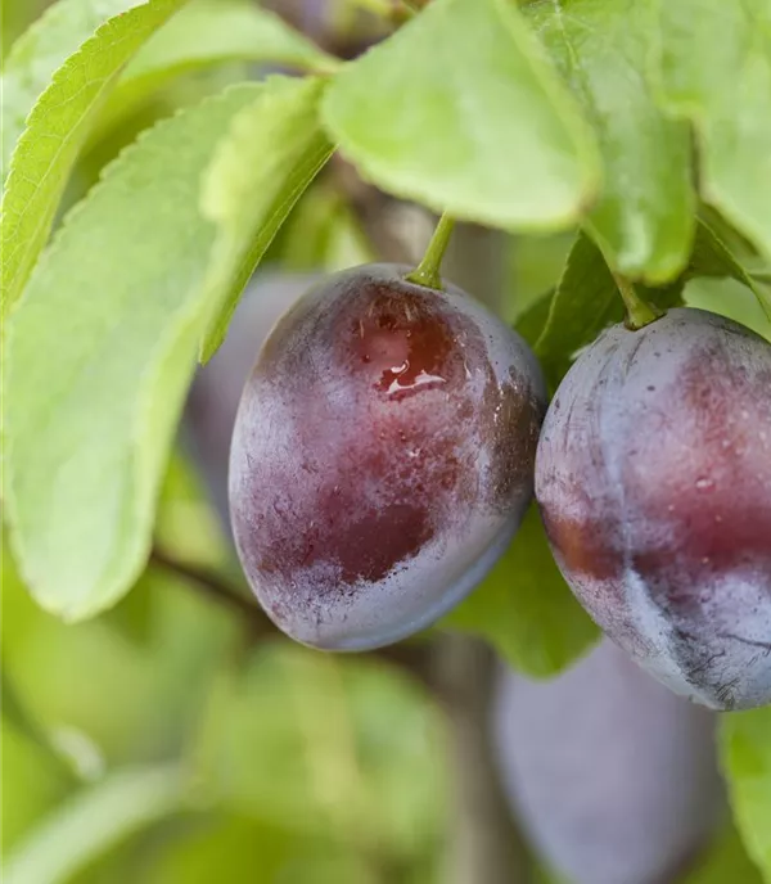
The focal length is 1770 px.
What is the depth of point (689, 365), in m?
0.192
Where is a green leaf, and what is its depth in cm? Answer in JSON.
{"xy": [135, 333], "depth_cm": 18.6}
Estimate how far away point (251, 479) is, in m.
0.209
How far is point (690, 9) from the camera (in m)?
0.190
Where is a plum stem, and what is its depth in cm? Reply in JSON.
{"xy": [433, 256], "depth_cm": 21.3}
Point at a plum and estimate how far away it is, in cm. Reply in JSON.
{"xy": [379, 458], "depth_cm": 20.0}
